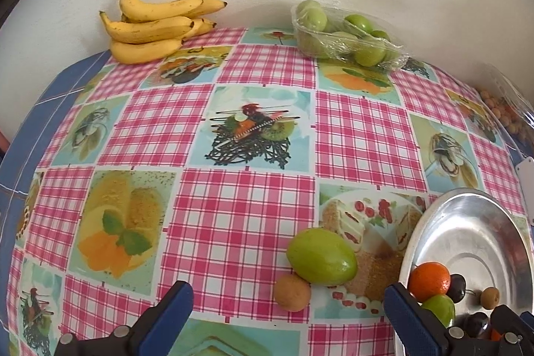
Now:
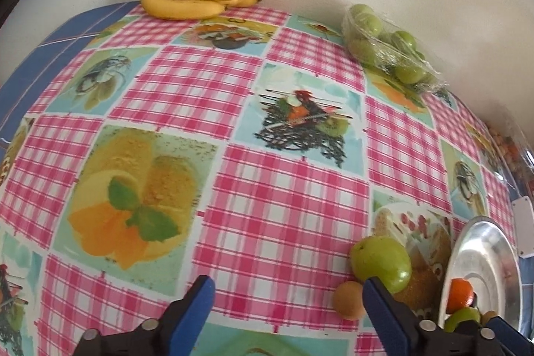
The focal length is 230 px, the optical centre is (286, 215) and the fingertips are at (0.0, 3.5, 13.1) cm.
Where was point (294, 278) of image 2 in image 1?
[240, 275]
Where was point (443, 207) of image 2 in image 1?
[414, 186]
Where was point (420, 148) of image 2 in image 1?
[383, 129]
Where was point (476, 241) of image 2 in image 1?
[462, 217]
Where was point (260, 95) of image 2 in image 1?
[211, 119]
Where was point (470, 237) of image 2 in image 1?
[446, 214]
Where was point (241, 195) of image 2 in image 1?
[195, 210]
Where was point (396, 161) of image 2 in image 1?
[351, 149]
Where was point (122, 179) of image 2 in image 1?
[110, 212]
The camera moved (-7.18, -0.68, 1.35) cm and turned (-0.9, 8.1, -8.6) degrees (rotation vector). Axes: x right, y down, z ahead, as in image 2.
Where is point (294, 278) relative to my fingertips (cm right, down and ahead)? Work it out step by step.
Same point in image 1: (240, 275)
Lens distortion: small
Without the rotation = (240, 275) rotated by (0.9, -8.1, 8.6) degrees = (197, 263)
Shift in x = 197 − 294 = -97 px
Pixels from centre = 197 − 286 = -89 px
Depth = (focal length × move right − pixels from centre × move ahead) ÷ shift = (230 × (-7.18) − (-89) × 1.35) ÷ (-97) = (-1651.4 − (-120.15)) ÷ (-97) = -1531.25 ÷ (-97) = 15.8 cm
Right of the camera = (x − centre x) × depth ÷ focal length = (294 − 286) × 15.8 ÷ 230 = 0.5 cm
Down from the camera = (y − centre y) × depth ÷ focal length = (278 − 215) × 15.8 ÷ 230 = 4.3 cm
Offset = (right, down, depth) − fingertips = (0.5, 4.3, 15.8) − (0.0, 3.5, 13.1) = (0.5, 0.8, 2.7) cm
Is that point where the fingertips would close? no
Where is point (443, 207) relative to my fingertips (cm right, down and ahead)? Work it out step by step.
Same point in image 1: (414, 186)
Lens distortion: too large to triangulate
Depth by eye ≈ 21.9 cm
Right of the camera ≈ 18.0 cm
Down from the camera ≈ -1.0 cm
Offset = (right, down, depth) − fingertips = (18.0, -1.0, 21.9) − (0.0, 3.5, 13.1) = (18.0, -4.5, 8.8) cm
Is that point where the fingertips would close? no
